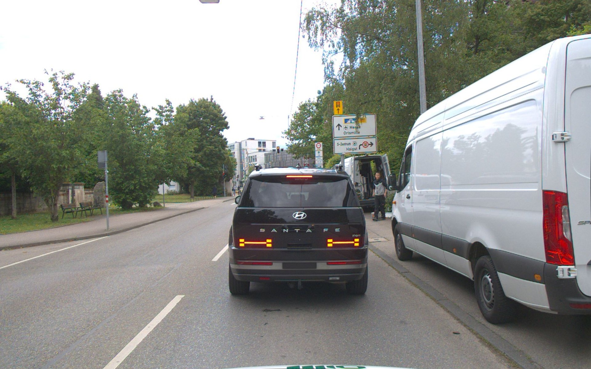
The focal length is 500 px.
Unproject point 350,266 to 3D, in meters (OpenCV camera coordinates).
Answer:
(0.61, 0.99, 6.05)

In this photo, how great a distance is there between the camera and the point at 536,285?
4.41m

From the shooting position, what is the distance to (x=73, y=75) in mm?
21368

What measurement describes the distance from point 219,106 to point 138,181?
1226 inches

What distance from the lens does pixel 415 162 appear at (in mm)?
8373

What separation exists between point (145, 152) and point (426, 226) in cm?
3009

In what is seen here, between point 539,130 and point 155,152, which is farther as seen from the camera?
point 155,152

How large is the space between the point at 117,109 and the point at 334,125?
1550cm

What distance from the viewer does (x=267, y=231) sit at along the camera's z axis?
6.00 meters

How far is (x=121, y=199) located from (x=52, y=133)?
36.8ft

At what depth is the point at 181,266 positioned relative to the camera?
9.21 meters

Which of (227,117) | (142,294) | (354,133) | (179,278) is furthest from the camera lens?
(227,117)

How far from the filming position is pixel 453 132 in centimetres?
656

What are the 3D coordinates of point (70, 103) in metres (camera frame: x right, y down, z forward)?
(-10.82, -3.50, 23.40)

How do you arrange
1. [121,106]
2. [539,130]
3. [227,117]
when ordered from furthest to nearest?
[227,117] > [121,106] > [539,130]

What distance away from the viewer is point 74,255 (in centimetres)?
1231

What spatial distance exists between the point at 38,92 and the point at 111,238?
8.22 meters

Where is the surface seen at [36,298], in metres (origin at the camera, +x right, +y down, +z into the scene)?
(-3.79, 1.60, 7.14)

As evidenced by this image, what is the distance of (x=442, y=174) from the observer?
687 cm

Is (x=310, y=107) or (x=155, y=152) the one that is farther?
(x=310, y=107)

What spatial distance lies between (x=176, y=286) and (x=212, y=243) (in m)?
5.57

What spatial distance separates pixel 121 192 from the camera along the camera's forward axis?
32.3 metres

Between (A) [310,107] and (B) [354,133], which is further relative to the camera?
(A) [310,107]
